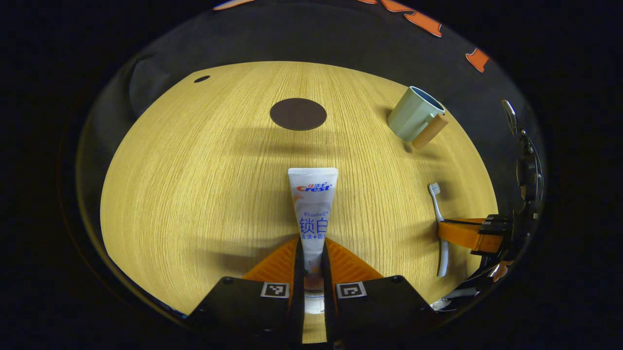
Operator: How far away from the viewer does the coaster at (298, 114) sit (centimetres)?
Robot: Roughly 22.9cm
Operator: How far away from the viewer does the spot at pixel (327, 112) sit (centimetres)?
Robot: Roughly 24.1cm
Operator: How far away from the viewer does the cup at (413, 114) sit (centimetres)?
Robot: Roughly 20.3cm
